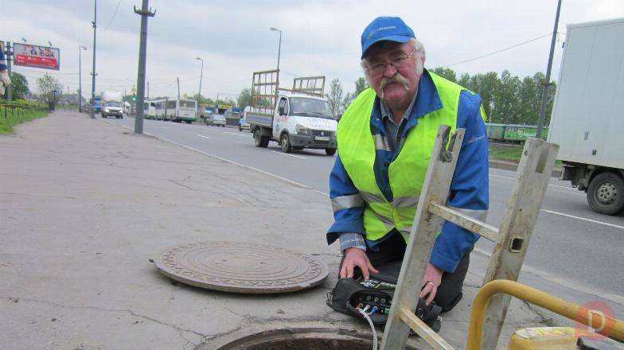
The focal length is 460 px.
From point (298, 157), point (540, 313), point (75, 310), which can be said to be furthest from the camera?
point (298, 157)

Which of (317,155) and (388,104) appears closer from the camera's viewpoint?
(388,104)

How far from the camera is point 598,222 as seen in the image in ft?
24.2

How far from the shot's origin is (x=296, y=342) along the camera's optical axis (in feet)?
7.66

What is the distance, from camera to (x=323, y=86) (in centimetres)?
1952

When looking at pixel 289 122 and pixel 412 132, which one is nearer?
pixel 412 132

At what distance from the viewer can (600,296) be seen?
372 cm

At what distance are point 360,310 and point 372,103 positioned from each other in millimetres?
1259

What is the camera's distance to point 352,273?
2713 mm

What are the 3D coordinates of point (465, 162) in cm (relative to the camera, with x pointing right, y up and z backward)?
(82, 7, -244)

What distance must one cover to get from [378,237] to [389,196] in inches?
11.2

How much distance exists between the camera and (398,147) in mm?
2580

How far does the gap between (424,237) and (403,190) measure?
2.29 feet

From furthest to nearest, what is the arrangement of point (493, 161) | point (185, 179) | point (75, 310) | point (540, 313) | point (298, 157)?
point (493, 161) > point (298, 157) > point (185, 179) > point (540, 313) > point (75, 310)

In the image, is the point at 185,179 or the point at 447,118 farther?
the point at 185,179

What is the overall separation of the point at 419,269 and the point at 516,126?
4429cm

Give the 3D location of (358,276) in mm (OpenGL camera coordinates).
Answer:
(280, -609, -2742)

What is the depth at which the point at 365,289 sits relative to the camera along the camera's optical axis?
8.17 feet

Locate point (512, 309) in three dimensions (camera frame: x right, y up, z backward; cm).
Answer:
(129, -87, -295)

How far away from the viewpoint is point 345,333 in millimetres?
2408

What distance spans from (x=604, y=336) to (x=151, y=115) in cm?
6471

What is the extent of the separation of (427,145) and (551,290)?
6.69 ft

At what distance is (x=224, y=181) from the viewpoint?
295 inches
